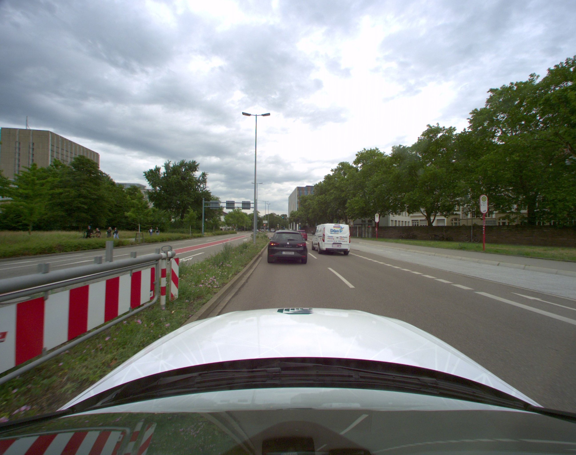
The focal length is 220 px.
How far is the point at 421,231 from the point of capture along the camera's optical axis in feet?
117

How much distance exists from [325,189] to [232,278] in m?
48.3

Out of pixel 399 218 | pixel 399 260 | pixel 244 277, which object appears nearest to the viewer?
pixel 244 277

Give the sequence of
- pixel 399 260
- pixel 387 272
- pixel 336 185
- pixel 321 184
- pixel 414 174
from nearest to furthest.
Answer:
pixel 387 272
pixel 399 260
pixel 414 174
pixel 336 185
pixel 321 184

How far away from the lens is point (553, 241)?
23650 millimetres

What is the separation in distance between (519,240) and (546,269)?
25.3 meters

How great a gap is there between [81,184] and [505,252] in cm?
4403

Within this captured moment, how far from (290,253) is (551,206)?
93.8 ft

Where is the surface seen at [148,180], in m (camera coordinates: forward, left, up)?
(50.97, 34.03, 10.59)

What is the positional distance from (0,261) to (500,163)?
41.7 metres

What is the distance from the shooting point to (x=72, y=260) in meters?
11.8

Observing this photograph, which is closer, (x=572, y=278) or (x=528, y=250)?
(x=572, y=278)

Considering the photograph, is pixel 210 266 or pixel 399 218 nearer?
pixel 210 266

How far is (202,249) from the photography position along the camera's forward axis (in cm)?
1761

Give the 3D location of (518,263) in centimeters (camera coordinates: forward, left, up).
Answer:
(895, -941, -154)

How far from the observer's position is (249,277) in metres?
6.65

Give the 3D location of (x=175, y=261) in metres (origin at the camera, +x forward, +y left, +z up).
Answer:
(4.00, 2.17, -0.65)

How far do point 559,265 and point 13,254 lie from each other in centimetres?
2644

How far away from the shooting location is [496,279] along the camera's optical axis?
6.91m

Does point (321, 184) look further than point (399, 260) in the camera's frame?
Yes

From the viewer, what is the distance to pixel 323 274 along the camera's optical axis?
6997 mm

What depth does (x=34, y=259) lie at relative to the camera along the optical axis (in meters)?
12.6

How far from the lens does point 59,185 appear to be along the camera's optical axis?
2810 centimetres
